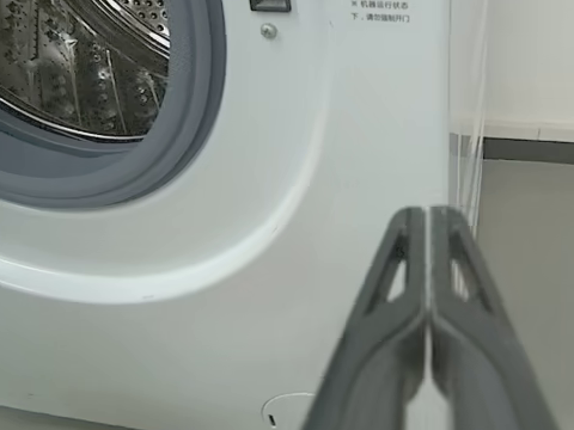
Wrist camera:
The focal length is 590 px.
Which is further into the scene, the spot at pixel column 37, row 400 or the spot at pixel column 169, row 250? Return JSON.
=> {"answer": "spot at pixel column 37, row 400"}
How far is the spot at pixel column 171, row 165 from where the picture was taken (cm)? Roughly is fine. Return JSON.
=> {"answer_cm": 42}
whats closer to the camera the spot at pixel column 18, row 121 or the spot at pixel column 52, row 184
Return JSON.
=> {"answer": "spot at pixel column 52, row 184"}
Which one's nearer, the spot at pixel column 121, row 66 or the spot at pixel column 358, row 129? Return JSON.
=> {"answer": "spot at pixel column 358, row 129"}
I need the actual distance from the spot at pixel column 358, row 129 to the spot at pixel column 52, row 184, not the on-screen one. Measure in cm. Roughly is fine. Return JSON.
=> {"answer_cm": 25}
